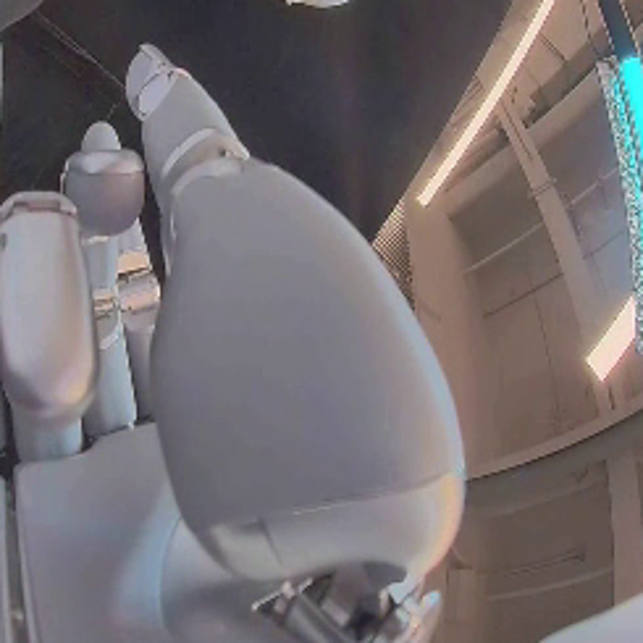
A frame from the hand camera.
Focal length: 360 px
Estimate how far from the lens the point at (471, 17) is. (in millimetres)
985 mm

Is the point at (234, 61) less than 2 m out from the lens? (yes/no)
Yes

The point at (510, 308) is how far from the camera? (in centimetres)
282.4 cm

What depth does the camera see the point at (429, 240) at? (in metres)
2.411 m

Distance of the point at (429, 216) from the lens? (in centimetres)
252.0 cm

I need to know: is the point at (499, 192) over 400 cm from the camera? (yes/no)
No

